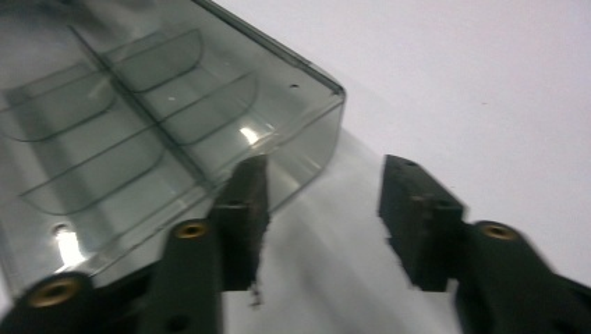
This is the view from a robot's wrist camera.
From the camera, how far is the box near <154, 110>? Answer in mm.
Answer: Somewhere near 186 mm.
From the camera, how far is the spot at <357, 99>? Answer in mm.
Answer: Somewhere near 196 mm.
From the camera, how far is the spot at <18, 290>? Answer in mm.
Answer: Somewhere near 121 mm.
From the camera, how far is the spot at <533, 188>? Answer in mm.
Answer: Somewhere near 157 mm.
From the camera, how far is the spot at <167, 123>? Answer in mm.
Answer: Somewhere near 180 mm.
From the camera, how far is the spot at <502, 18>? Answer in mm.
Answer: Somewhere near 258 mm.
